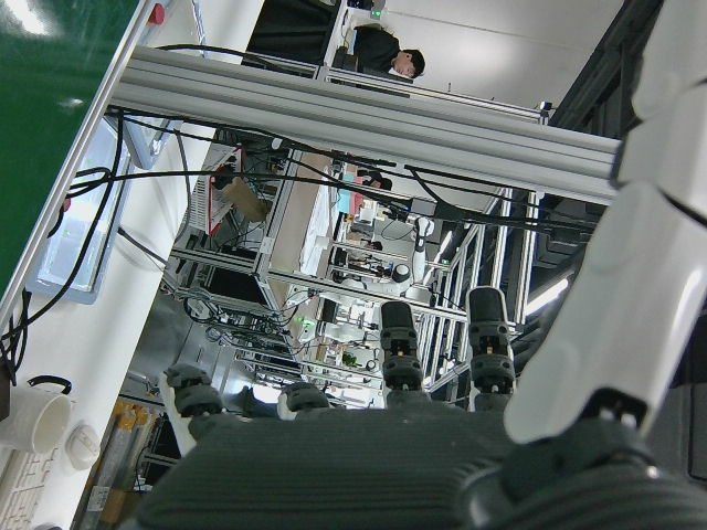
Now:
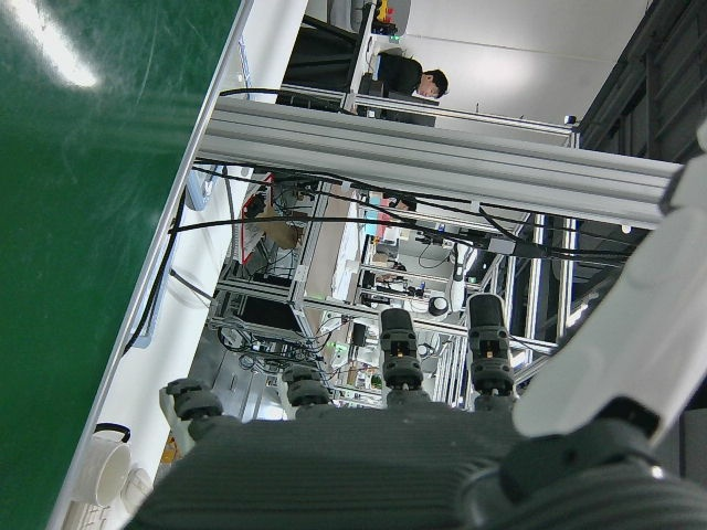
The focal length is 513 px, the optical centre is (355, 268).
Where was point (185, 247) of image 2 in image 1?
[136, 208]
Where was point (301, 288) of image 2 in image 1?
[266, 261]
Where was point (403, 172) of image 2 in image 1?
[331, 131]
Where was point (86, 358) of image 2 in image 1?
out of view
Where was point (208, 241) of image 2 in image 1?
[163, 204]
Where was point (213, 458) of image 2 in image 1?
on the gripper
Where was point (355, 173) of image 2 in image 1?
[285, 131]
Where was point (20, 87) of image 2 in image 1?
out of view
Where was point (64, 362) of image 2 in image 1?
out of view
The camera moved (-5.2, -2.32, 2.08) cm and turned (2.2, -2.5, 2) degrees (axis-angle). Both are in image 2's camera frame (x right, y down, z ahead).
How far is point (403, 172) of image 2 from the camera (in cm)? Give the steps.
Same point in image 1: (331, 131)
Lens distortion: small
With the camera's turn undone = (331, 131) rotated by (-2.2, 2.5, -2) degrees = (349, 153)
Shift in x = 349 − 403 = -54 px
Pixels from centre = 349 − 355 = -6 px
Depth = (focal length × move right − pixels from centre × move ahead) ÷ shift = (513 × (-5.2) − (-6) × 2.08) ÷ (-54) = (-2667.6 − (-12.48)) ÷ (-54) = -2655.12 ÷ (-54) = 49.2 cm
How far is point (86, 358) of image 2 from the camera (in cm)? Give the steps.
Same point in image 1: out of view, so can't triangulate
Depth ≈ 26.2 cm
